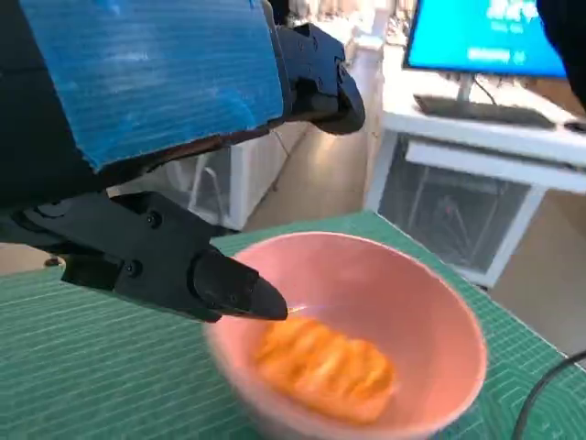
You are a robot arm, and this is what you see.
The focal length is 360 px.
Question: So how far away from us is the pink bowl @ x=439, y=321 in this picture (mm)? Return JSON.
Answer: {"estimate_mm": 292}

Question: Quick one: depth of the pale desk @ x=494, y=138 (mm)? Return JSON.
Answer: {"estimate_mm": 913}

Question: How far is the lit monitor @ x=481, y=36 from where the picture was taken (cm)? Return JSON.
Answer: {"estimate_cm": 88.9}

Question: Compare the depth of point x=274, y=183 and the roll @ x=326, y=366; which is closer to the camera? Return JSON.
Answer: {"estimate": "roll @ x=326, y=366"}

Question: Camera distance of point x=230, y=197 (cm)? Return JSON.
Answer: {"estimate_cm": 153.9}

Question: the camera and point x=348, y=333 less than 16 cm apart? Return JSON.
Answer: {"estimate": false}

